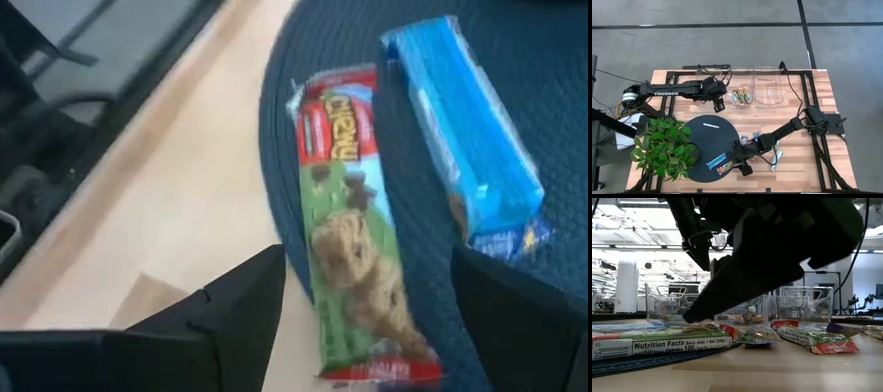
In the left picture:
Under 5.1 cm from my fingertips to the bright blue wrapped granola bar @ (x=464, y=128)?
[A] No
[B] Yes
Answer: [A]
